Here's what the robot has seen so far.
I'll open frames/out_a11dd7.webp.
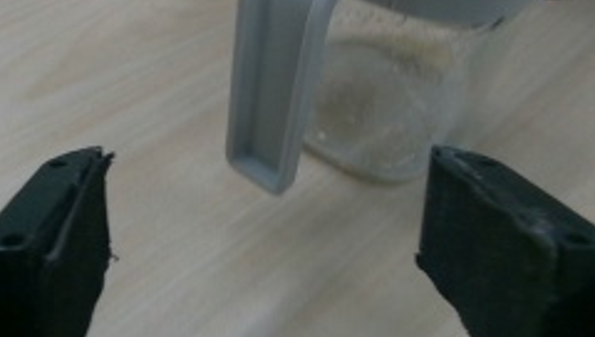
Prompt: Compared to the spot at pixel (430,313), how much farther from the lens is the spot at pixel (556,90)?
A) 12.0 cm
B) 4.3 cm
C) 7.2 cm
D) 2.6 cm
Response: C) 7.2 cm

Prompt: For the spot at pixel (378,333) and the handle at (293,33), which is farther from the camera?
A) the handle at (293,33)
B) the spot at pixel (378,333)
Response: B) the spot at pixel (378,333)

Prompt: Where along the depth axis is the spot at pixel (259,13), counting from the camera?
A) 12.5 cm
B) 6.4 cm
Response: A) 12.5 cm

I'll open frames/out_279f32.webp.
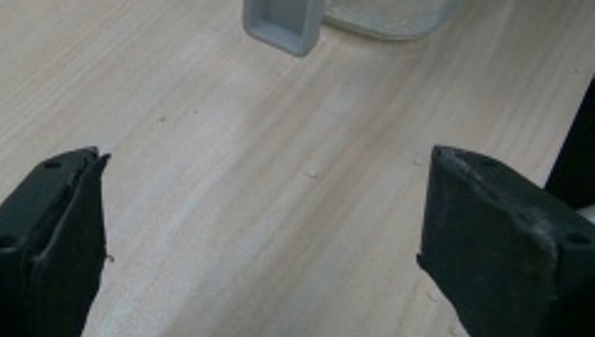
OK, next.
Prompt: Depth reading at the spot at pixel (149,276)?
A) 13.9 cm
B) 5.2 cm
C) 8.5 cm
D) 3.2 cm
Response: A) 13.9 cm

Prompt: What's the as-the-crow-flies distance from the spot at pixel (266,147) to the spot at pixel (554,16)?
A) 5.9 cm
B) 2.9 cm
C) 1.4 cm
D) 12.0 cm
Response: D) 12.0 cm

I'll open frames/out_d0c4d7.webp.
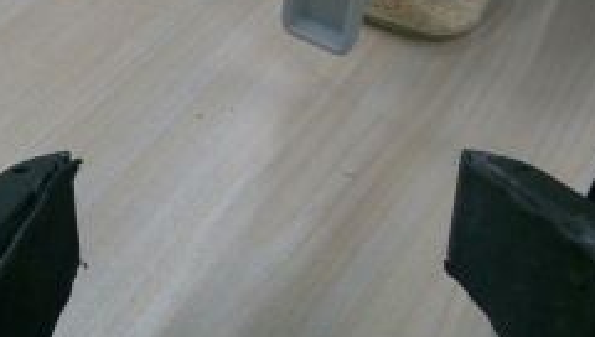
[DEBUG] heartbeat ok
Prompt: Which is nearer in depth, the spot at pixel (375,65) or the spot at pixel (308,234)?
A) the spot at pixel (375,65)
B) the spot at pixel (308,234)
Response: B) the spot at pixel (308,234)

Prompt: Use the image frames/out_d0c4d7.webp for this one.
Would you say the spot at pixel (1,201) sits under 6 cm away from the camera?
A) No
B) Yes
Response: A) No

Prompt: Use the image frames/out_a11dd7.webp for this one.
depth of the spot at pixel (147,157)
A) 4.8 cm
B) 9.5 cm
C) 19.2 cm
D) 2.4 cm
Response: C) 19.2 cm

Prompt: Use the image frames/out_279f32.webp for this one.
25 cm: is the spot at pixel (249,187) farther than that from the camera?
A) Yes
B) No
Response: B) No

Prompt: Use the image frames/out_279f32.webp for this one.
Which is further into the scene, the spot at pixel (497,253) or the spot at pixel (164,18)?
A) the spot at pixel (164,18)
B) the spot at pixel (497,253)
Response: A) the spot at pixel (164,18)

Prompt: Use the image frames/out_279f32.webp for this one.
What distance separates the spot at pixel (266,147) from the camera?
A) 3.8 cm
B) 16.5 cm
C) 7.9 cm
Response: B) 16.5 cm

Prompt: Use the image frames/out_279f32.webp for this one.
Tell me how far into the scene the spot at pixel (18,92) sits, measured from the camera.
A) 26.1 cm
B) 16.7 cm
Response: B) 16.7 cm

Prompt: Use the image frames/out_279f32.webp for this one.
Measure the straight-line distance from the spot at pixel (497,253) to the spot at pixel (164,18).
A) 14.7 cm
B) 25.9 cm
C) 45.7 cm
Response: A) 14.7 cm

